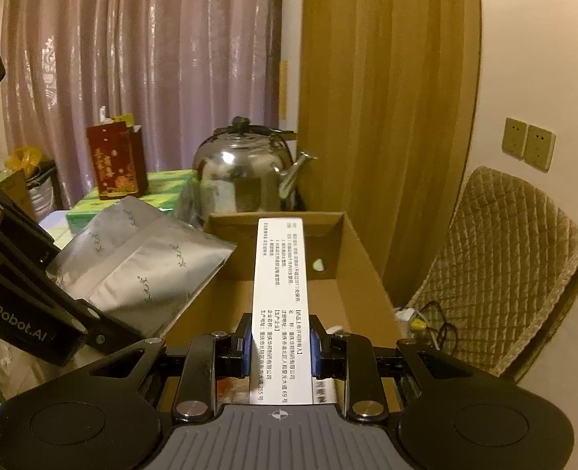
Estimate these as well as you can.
Q1. Tell me how far into the scene the spot at 168,57 sits, measured from the camera. Report lengths in m. No need to be exact.
A1. 1.23 meters.

Q2. What distance is there between the spot at 391,289 and the spot at 186,18? Report lengths in m. No need to be exact.
A2. 1.52 meters.

Q3. How distant is the spot at 498,62 from the spot at 228,102? Report lengths in m. No need to be exact.
A3. 1.20 meters.

Q4. Quick one: depth of the spot at 391,289? Report lengths in m. No need to be exact.
A4. 0.96 meters.

Q5. Need the closer of the spot at 186,18 and the spot at 268,206 to the camera.
A5. The spot at 268,206.

Q6. Depth reading at the spot at 228,102? Report lengths in m. No need to be exact.
A6. 1.37 meters.

